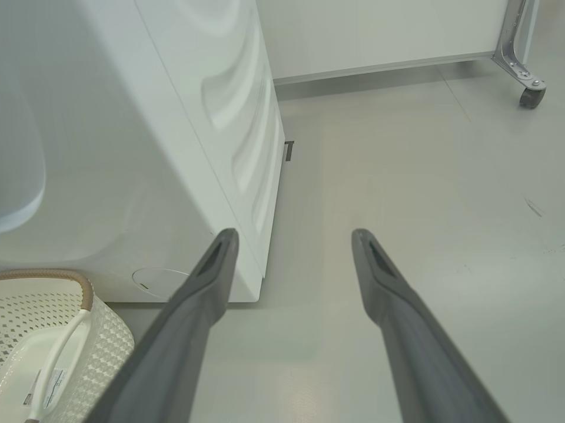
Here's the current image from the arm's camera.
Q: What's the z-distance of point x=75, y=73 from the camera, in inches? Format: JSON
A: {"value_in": 7.8}
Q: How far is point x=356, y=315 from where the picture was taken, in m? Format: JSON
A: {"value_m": 0.435}
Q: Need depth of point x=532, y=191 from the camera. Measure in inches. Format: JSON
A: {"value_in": 21.4}
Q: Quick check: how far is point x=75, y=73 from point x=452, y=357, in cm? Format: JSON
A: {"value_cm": 25.6}
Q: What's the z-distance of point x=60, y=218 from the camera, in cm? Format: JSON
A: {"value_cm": 31.0}
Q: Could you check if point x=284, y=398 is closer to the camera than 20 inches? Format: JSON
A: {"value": true}
